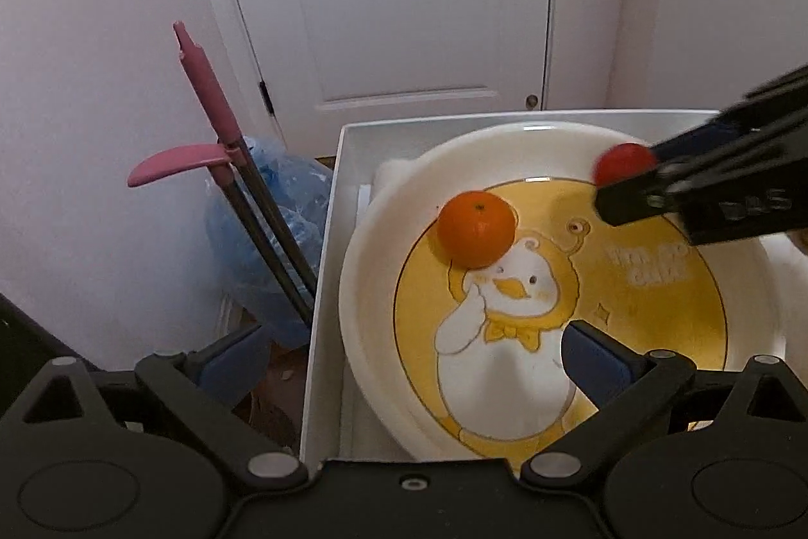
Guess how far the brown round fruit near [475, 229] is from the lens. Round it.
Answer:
That's 8 inches.
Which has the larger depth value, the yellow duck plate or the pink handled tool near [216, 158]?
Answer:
The pink handled tool, it's more distant.
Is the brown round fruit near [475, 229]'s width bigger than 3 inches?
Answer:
no
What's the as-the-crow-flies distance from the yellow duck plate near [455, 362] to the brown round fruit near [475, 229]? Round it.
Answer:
My estimate is 2 inches.
